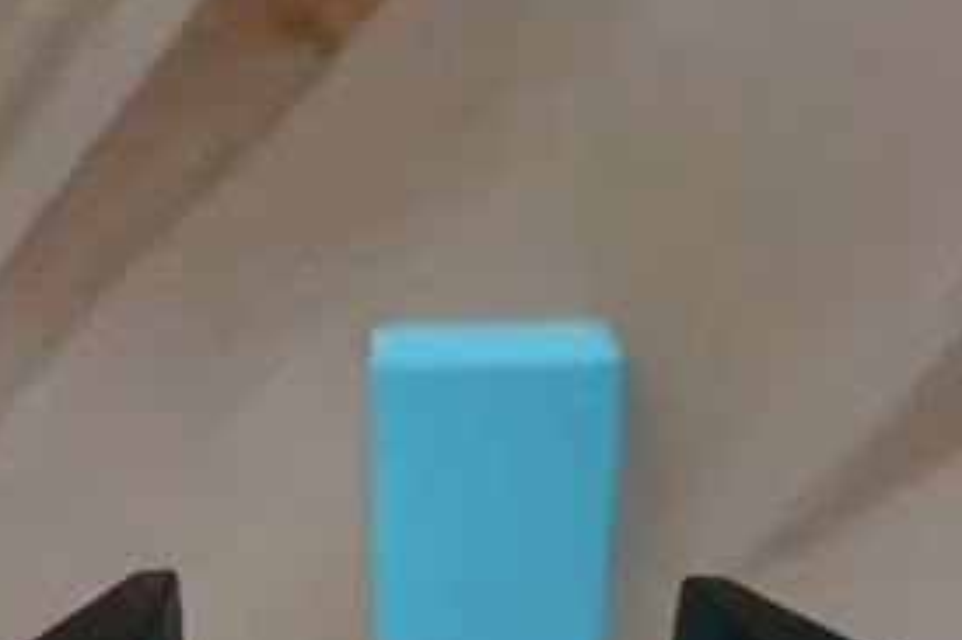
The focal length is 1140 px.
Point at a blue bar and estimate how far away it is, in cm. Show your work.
Pixel: (491, 540)
Edges: (369, 550), (610, 550)
Apparent size = 610 - 369 = 241 px
Real size ≈ 3.1 cm
Distance = focal length · real size / apparent size = 1140 · 3.1 / 241 = 14.7 cm
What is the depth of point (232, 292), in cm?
14.4
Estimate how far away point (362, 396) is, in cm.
15.0
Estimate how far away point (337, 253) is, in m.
0.142
